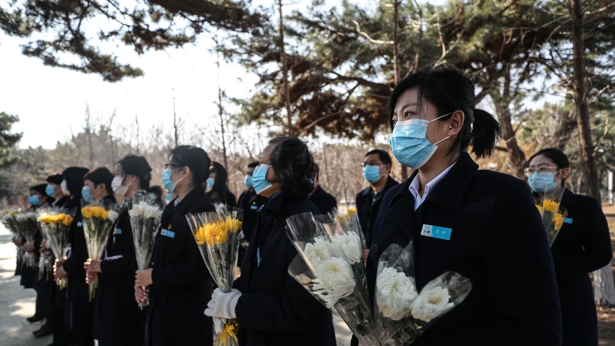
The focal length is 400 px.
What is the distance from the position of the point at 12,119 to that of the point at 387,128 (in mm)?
15338

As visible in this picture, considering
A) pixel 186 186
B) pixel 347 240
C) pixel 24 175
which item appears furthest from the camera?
pixel 24 175

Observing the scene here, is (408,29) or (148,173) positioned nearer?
(148,173)

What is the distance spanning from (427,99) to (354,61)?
26.9 feet

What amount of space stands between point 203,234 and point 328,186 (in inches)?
400

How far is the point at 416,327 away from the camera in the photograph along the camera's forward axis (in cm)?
121

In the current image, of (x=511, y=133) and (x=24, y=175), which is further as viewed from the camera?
(x=24, y=175)

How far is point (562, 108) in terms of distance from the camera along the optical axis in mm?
11906

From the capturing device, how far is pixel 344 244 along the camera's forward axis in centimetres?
150

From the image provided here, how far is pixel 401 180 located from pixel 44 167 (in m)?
46.3

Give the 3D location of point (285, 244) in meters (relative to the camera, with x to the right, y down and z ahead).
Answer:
(-0.13, 0.42, 2.30)

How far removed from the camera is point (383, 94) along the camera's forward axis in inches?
391

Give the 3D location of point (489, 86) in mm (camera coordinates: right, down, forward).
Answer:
(3861, -1838, 8430)

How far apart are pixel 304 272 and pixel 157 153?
31.8 m

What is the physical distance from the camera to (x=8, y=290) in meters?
8.45

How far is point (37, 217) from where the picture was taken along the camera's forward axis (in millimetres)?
6133

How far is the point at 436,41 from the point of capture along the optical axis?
8508mm

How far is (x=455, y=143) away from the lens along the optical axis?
1.56 m

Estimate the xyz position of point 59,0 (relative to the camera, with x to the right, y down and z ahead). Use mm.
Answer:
(-3630, -2530, 5809)

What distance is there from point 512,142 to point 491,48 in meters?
2.93

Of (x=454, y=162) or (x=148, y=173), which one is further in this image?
(x=148, y=173)

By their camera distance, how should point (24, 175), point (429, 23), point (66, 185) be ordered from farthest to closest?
point (24, 175) > point (429, 23) > point (66, 185)

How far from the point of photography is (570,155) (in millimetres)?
13836
